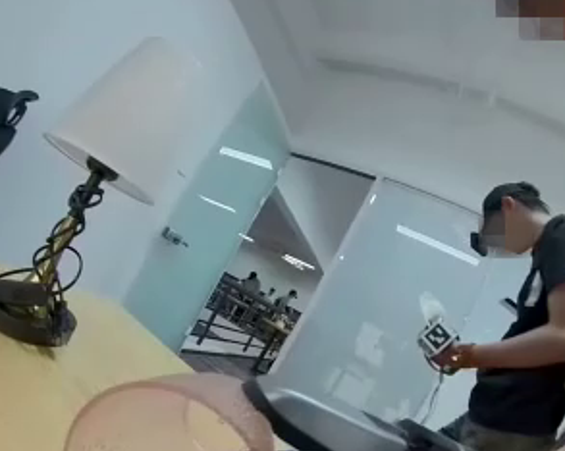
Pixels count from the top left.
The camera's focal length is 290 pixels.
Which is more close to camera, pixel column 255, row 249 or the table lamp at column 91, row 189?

The table lamp at column 91, row 189

